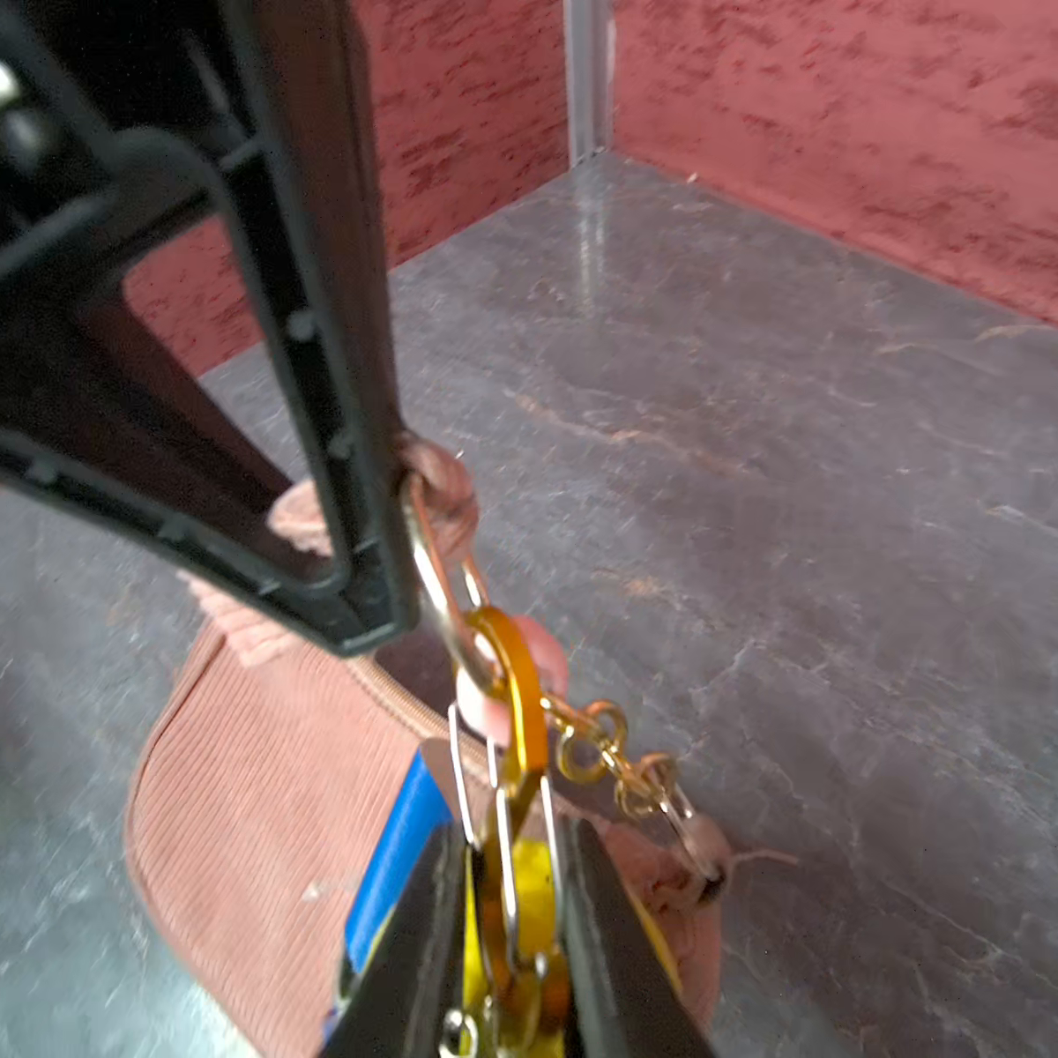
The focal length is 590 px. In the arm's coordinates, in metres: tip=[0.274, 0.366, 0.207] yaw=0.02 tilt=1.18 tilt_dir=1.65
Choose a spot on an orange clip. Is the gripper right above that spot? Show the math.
Orange clip: pixel (519, 695)
Going straight down, the gripper lands at: (506, 856)
Gap right in the image ~ 0.004 m
Gap up in the image ~ 0.015 m
Image right, in the arm's axes = (cos(yaw), sin(yaw)) = (cos(0.02), sin(0.02)) = (1.000, 0.020)
Image up, in the arm's axes = (-sin(yaw), cos(yaw)) = (-0.020, 1.000)
Move = gap right * image right + gap up * image up = 0.004 * (1.000, 0.020) + 0.015 * (-0.020, 1.000) = (0.004, 0.015) m
Target = tip + move = (0.274, 0.366) + (0.004, 0.015) = (0.278, 0.381) m
Length of the move = sqrt(0.004**2 + 0.015**2) = 0.016 m
Lined up (within 0.02 m)? 0.016 < 0.02, so yes
